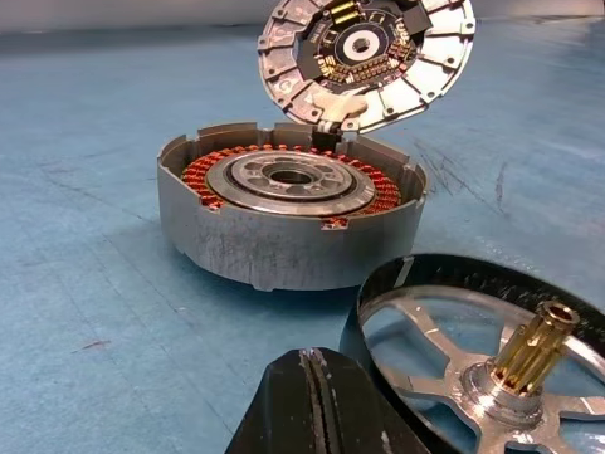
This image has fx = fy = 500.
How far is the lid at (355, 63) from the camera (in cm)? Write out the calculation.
Actual span ≈ 9.0 cm
Edge pixels: (259, 63), (464, 63)
Span in pixels = 464 − 259 = 205 px
Depth = focal length × actual span / span in pixels = 500 × 9.0 / 205 = 22.0 cm
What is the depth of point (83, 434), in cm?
12.3
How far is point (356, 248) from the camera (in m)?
0.150
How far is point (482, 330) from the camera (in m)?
0.163
